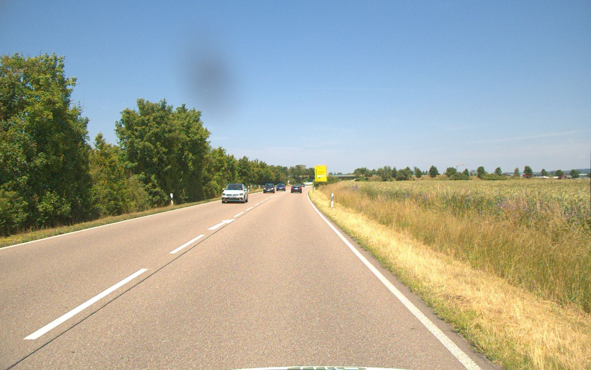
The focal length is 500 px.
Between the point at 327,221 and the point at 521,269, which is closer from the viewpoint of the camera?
the point at 521,269

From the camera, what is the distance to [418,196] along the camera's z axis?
2323cm

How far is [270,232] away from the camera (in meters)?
15.8

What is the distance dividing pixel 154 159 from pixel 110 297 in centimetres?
2579

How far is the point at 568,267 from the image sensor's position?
795 cm

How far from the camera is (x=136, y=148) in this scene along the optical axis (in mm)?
34470

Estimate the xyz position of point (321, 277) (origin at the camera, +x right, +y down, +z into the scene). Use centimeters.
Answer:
(35, 150, 822)

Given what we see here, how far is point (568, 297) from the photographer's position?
720 centimetres

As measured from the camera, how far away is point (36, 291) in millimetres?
7041

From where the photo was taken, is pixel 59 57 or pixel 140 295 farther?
pixel 59 57

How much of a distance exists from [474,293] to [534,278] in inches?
79.6

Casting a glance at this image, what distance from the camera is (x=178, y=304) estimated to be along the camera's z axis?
636cm

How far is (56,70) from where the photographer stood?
18336mm

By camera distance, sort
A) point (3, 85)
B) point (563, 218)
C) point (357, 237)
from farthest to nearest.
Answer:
point (3, 85) > point (357, 237) > point (563, 218)

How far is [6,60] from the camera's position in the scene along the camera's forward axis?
1877cm

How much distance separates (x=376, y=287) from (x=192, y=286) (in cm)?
276

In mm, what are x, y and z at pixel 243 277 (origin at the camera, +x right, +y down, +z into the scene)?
(-939, 1500, 8251)

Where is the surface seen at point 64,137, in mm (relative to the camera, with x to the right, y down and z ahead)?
(-8898, -1586, 18758)

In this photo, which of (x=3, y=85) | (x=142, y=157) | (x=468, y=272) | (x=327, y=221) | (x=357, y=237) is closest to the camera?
(x=468, y=272)

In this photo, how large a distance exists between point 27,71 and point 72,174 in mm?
4623

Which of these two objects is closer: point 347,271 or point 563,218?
point 347,271

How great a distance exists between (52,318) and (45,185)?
13897mm

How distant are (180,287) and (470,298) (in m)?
4.10
